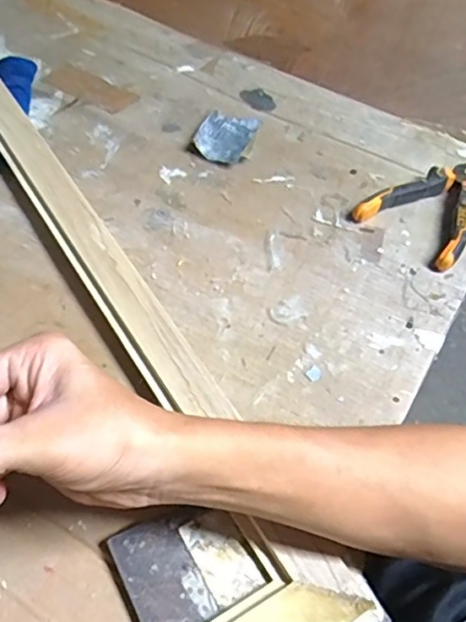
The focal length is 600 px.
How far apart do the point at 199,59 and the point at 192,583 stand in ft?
2.020

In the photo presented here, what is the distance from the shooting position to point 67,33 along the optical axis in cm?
75.7

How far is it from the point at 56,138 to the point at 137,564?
439 mm

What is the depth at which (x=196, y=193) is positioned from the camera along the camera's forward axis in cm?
58.5

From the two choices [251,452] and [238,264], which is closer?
[251,452]

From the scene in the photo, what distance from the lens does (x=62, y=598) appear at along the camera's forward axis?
33.3 cm

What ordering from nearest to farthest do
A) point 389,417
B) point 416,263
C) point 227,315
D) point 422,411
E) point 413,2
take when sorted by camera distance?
point 389,417 < point 227,315 < point 416,263 < point 413,2 < point 422,411

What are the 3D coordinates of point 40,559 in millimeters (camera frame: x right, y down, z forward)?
(-115, 149, 345)

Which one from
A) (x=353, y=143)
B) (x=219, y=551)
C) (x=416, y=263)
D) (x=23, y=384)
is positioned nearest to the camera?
(x=23, y=384)

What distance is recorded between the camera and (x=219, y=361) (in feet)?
1.498

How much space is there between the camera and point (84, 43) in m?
0.743

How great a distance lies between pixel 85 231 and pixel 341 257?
9.01 inches

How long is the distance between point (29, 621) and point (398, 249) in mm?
427

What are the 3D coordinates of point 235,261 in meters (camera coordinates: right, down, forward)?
(0.002, -0.043, 0.534)

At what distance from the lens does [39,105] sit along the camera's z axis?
2.124 feet

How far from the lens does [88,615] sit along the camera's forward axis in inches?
12.93

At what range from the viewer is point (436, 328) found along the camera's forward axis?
50.2cm

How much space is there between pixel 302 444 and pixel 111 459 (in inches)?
3.92

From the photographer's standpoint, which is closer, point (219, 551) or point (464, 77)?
point (219, 551)

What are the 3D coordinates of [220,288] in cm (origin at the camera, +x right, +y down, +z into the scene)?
(-1.1, -1.9, 50.9)

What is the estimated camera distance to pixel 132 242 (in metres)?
0.529

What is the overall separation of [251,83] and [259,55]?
27.64 inches

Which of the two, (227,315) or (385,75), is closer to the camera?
(227,315)
